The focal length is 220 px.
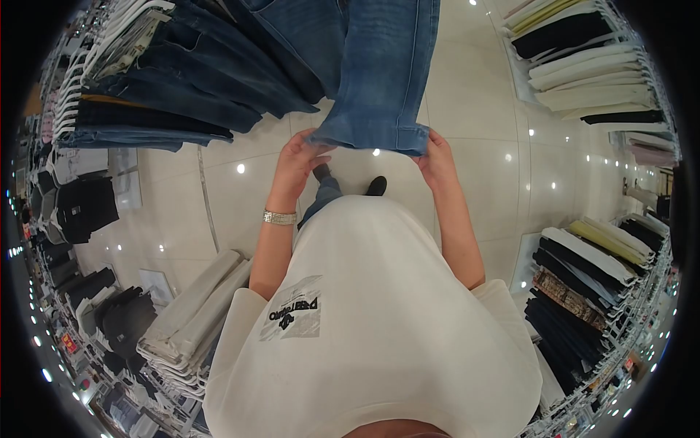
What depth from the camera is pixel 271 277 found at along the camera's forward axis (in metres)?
0.39

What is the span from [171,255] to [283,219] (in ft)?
6.69

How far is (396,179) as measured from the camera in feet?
4.89

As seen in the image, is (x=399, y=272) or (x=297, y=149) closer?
(x=399, y=272)

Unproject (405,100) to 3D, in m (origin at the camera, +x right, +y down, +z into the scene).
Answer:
(0.175, -0.355, 0.612)

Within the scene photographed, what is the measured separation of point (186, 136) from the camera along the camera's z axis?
0.90m

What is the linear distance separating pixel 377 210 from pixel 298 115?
123.3 centimetres

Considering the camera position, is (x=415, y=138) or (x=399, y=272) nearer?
(x=399, y=272)

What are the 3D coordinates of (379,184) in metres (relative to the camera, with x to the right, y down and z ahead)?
(0.195, -0.197, 1.419)

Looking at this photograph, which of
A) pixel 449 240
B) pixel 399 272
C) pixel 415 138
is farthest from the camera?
pixel 449 240

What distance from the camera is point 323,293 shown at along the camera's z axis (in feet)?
0.81

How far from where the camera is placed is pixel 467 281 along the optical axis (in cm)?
39.6

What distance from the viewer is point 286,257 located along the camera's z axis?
41.5 centimetres

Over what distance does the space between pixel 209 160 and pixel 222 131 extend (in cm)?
52.6

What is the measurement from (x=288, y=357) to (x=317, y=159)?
1.213 feet

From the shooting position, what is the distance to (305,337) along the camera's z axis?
20.4 centimetres

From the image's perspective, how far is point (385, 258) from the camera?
29.8 cm

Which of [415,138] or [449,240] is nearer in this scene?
[415,138]

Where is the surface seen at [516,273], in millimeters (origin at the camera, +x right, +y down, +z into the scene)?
(1518, 526, 1549)

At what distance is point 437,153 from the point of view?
1.264 ft

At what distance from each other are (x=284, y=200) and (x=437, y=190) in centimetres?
29.8

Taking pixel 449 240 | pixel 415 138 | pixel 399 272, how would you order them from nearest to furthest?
1. pixel 399 272
2. pixel 415 138
3. pixel 449 240

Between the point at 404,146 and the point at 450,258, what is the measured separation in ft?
0.79
